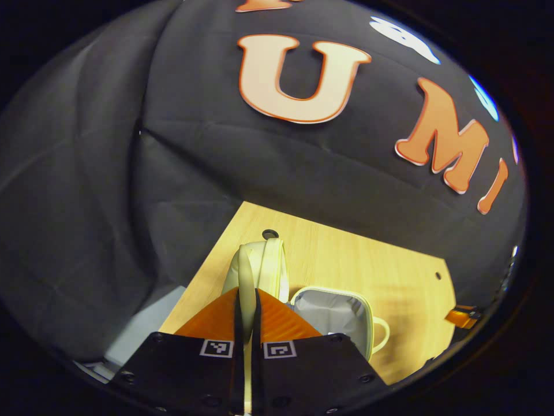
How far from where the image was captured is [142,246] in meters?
0.653

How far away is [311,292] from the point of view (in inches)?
15.78

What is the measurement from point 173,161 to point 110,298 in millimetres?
763

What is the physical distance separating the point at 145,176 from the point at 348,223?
2.690 ft

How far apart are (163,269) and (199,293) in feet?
2.107

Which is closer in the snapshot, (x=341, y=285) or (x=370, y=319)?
(x=370, y=319)

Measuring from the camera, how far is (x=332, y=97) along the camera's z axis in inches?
14.80

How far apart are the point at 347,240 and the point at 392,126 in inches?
19.61

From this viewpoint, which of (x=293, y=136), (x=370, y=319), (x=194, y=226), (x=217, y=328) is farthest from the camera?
(x=194, y=226)

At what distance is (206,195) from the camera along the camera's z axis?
0.719 meters

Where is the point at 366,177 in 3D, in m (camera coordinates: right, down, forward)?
(0.282, -0.108, 0.522)

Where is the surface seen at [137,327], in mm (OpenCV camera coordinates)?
(-813, 850, 649)

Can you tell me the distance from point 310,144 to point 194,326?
536 mm

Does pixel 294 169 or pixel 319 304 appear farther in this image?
pixel 294 169

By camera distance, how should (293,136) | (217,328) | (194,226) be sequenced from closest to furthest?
(217,328), (293,136), (194,226)

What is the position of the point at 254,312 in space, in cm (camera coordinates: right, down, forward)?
(-1.3, 7.9, 10.4)

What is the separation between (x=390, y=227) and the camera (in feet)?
2.097

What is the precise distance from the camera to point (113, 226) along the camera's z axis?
46.4 cm

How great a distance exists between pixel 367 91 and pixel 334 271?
617 millimetres

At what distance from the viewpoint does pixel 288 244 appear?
0.619m

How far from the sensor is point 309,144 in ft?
1.668

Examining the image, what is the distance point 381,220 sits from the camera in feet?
2.051

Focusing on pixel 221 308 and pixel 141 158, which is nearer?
pixel 221 308
